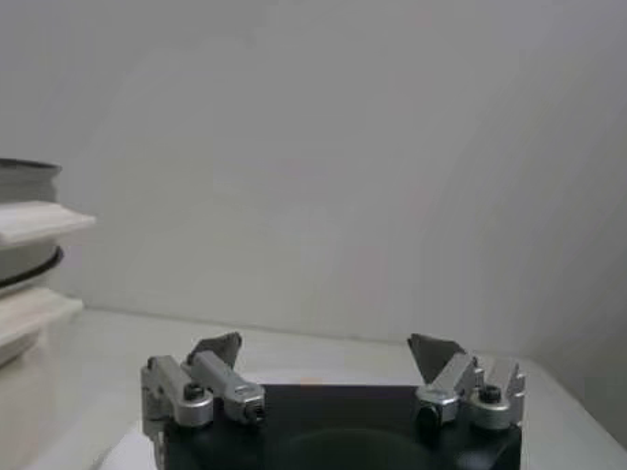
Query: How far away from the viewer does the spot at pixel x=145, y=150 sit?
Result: ~62 centimetres
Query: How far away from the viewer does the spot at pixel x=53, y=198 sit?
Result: ~34 centimetres
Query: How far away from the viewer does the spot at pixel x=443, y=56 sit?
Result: ~57 centimetres
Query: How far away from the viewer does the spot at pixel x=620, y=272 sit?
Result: ~60 centimetres
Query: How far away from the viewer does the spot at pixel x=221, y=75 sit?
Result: ~59 centimetres
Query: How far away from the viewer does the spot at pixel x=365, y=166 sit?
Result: ~60 centimetres
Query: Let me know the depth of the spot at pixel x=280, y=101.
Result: ~59 centimetres
